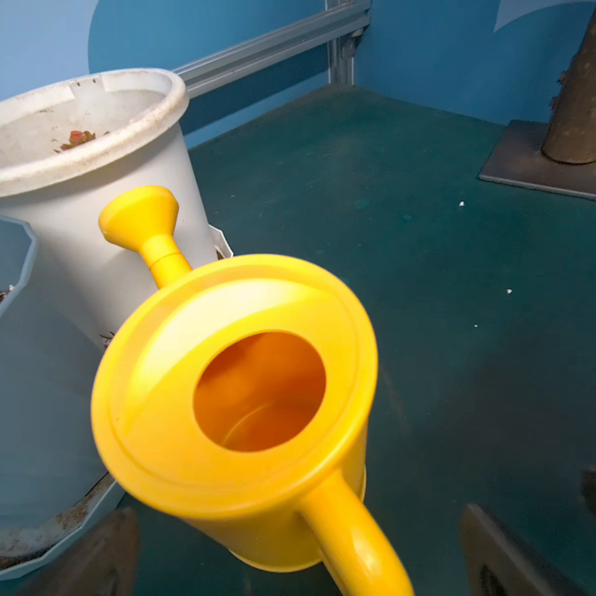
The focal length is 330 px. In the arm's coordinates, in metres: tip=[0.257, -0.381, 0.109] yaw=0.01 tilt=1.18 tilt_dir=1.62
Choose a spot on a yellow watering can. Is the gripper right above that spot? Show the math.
Yellow watering can: pixel (198, 456)
Spot straight below the gripper: (300, 511)
Gap right in the image ~ -0.026 m
Gap up in the image ~ 0.009 m
Image right, in the arm's axes = (cos(yaw), sin(yaw)) = (cos(0.01), sin(0.01)) = (1.000, 0.010)
Image up, in the arm's axes = (-sin(yaw), cos(yaw)) = (-0.010, 1.000)
Move = gap right * image right + gap up * image up = -0.026 * (1.000, 0.010) + 0.009 * (-0.010, 1.000) = (-0.026, 0.009) m
Goal = tip + move = (0.257, -0.381) + (-0.026, 0.009) = (0.231, -0.372) m
Length of the move = sqrt((-0.026)**2 + 0.009**2) = 0.028 m
Lined up (within 0.02 m)? 0.028 >= 0.02, so no
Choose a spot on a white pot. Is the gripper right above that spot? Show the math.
White pot: pixel (26, 181)
Spot straight below the gripper: (300, 511)
Gap right in the image ~ -0.131 m
Gap up in the image ~ 0.134 m
Image right, in the arm's axes = (cos(yaw), sin(yaw)) = (cos(0.01), sin(0.01)) = (1.000, 0.010)
Image up, in the arm's axes = (-sin(yaw), cos(yaw)) = (-0.010, 1.000)
Move = gap right * image right + gap up * image up = -0.131 * (1.000, 0.010) + 0.134 * (-0.010, 1.000) = (-0.132, 0.133) m
Goal = tip + move = (0.257, -0.381) + (-0.132, 0.133) = (0.125, -0.248) m
Length of the move = sqrt((-0.132)**2 + 0.133**2) = 0.187 m
Lined up (within 0.02 m)? 0.187 >= 0.02, so no
